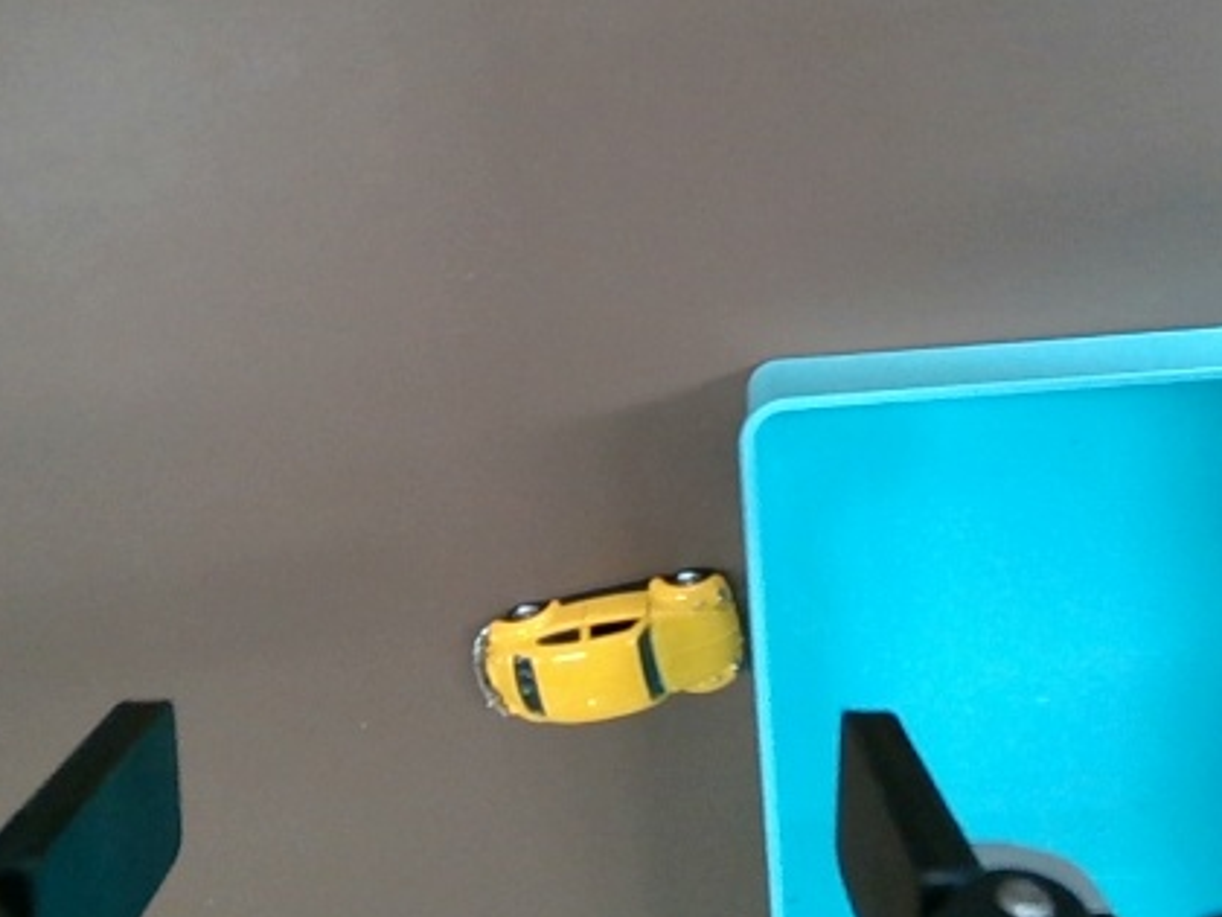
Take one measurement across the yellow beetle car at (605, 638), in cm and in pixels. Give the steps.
Physical size ≈ 4.9 cm
Edge pixels: (596, 591), (621, 714)
Size in pixels = √((621 - 596)² + (714 - 591)²) = 126 px
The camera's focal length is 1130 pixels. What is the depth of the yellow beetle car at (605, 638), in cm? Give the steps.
Depth = focal length · physical size / size in pixels = 1130 · 4.9 / 126 = 43.9 cm
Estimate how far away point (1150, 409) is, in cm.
43.8
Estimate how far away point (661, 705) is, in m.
0.48
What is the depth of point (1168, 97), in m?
0.42
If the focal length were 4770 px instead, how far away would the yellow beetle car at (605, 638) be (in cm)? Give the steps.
Depth = focal length · physical size / size in pixels = 4770 · 4.9 / 126 = 185.5 cm
